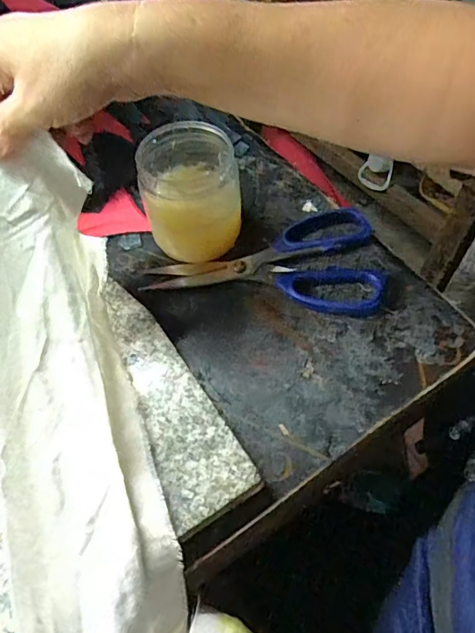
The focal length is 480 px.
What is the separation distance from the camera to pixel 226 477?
0.281 metres

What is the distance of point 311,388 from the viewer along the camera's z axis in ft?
1.072

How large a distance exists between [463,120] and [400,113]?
0.108ft

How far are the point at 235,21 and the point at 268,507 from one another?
0.268 m

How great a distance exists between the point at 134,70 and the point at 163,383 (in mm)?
186

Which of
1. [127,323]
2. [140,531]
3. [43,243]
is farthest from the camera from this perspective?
[127,323]

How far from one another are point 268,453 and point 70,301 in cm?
15.7

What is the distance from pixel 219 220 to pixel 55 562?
0.245m

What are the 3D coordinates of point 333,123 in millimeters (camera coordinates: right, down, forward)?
(55, -110, 271)

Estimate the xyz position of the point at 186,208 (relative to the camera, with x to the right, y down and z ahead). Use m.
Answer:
(-0.037, -0.078, 0.345)

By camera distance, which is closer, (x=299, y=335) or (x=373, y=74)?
(x=373, y=74)

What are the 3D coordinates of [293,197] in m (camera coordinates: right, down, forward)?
(0.050, -0.107, 0.428)

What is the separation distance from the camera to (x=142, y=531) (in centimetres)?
26.1

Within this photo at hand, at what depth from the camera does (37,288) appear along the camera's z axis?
28.4cm

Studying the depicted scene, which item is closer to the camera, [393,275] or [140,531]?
[140,531]

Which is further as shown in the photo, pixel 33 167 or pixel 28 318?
pixel 33 167

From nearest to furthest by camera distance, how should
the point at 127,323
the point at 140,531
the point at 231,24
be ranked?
the point at 231,24 < the point at 140,531 < the point at 127,323

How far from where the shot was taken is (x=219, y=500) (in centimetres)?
27.5

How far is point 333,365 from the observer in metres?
0.334

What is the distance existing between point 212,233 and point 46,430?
0.601 feet

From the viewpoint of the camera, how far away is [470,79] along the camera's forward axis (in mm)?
235

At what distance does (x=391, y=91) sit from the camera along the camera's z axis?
0.246 meters

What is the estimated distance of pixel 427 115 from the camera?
25.3 centimetres
